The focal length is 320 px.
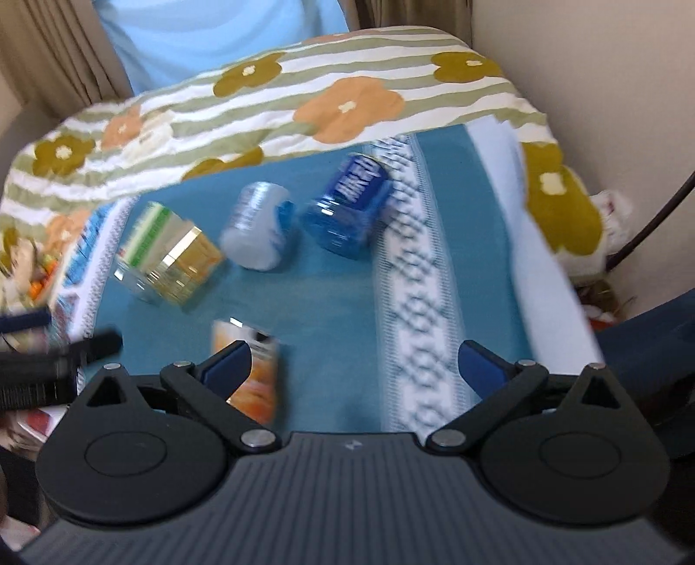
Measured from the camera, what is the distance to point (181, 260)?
0.294 metres

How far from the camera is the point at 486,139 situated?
14.41 inches

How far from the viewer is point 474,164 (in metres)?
0.362

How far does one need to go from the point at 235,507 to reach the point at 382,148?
42.8 cm

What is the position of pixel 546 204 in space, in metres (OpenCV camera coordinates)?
(0.309, -0.098, 0.441)

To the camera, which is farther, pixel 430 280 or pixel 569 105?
pixel 569 105

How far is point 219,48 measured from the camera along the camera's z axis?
119.2 centimetres

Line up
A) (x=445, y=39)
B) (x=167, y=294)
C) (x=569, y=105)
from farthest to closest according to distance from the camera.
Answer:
(x=445, y=39) → (x=569, y=105) → (x=167, y=294)

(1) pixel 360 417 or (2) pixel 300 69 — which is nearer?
(1) pixel 360 417

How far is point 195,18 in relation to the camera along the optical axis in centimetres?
103.2

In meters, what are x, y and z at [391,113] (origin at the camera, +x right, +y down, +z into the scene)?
(0.097, -0.368, 0.717)

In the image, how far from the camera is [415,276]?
304 millimetres

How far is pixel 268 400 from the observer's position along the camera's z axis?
0.235 m

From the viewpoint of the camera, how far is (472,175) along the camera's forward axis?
0.354 m

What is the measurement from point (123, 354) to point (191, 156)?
65.2 centimetres

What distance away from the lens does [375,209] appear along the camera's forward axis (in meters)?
0.304

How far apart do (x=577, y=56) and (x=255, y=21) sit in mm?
1312

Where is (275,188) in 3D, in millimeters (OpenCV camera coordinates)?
(-77, -80, 319)

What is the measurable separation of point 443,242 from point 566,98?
748 millimetres

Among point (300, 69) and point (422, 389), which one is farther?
point (300, 69)

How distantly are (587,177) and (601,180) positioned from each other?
0.059m

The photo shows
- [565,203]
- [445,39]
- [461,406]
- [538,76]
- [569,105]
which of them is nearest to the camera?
[461,406]

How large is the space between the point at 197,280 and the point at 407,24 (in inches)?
53.87
